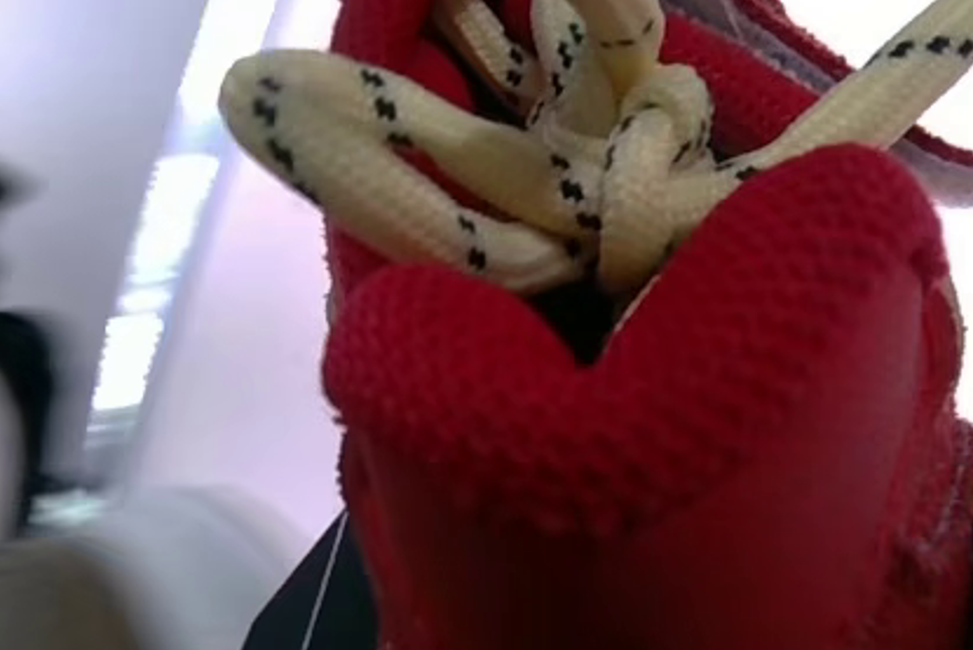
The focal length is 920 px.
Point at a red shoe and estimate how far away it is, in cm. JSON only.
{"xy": [774, 423], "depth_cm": 5.5}
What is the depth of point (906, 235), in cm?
5.6
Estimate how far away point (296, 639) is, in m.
0.07
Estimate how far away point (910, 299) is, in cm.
5.8
